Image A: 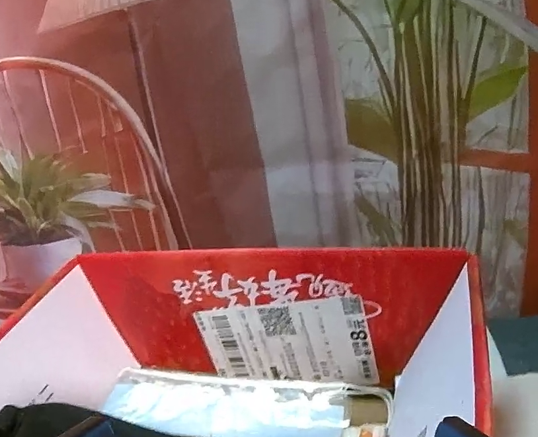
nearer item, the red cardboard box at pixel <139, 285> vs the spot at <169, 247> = The red cardboard box at pixel <139, 285>
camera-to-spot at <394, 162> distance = 50 centimetres
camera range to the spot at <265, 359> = 36 centimetres
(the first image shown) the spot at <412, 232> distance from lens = 52 centimetres
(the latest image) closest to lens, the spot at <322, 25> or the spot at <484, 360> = The spot at <484, 360>
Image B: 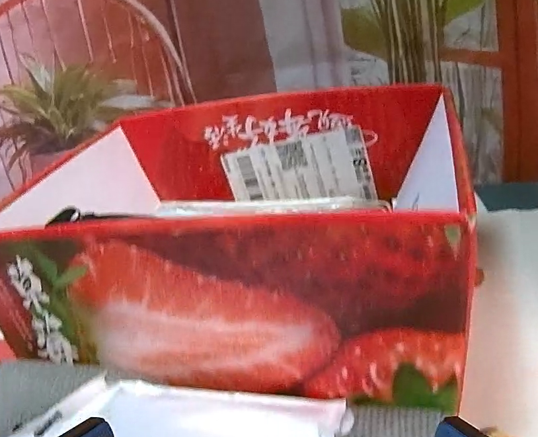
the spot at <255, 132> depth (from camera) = 43 centimetres
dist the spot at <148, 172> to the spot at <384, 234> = 34 centimetres
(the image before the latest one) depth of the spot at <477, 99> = 44 centimetres
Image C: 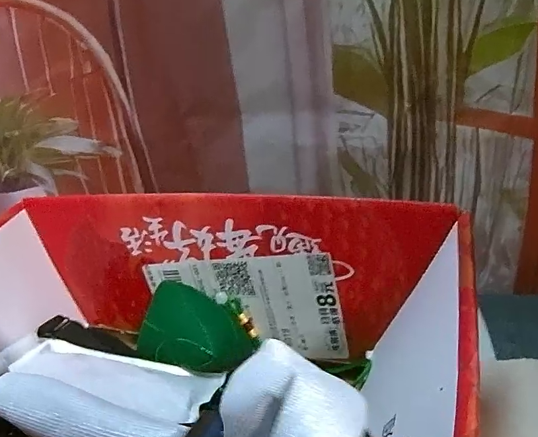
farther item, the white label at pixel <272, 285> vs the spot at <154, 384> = The white label at pixel <272, 285>
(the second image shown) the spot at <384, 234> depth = 19 centimetres
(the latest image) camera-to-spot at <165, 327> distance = 29 centimetres
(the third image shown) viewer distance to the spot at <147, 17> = 44 centimetres
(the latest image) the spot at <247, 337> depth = 30 centimetres
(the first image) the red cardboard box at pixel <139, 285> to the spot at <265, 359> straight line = 11 centimetres
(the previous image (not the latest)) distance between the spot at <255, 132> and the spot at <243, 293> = 23 centimetres
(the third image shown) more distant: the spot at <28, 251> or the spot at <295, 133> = The spot at <295, 133>
